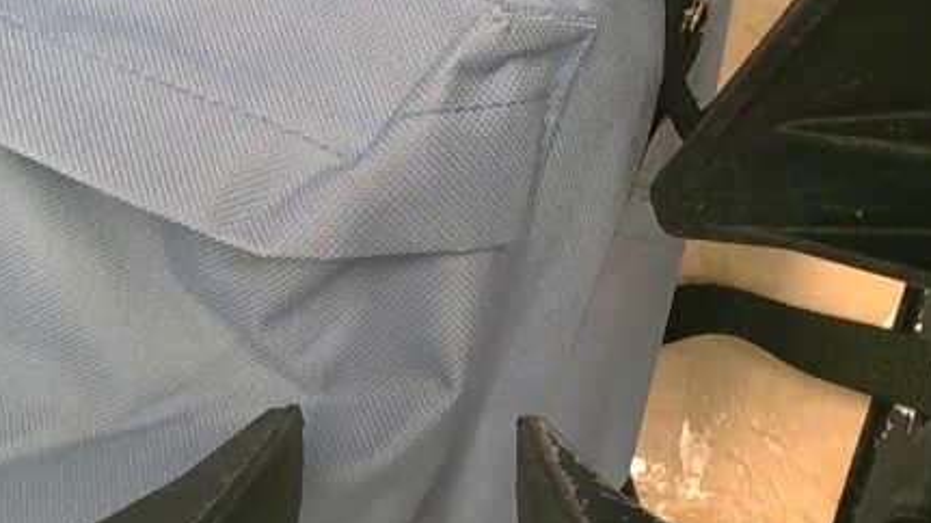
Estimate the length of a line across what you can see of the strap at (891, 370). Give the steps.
Actual size ≈ 2.5 cm
Edge pixels: (885, 401), (900, 334)
Size in the image = √((900 − 885)² + (401 − 334)²) = 69 px
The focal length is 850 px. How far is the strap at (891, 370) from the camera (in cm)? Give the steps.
Distance = focal length × actual size ÷ size in the image = 850 × 2.5 ÷ 69 = 30.8 cm
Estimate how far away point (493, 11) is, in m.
0.16
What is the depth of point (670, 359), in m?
0.31
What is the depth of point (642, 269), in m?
0.23
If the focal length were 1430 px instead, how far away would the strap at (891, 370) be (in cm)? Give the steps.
Distance = focal length × actual size ÷ size in the image = 1430 × 2.5 ÷ 69 = 51.8 cm
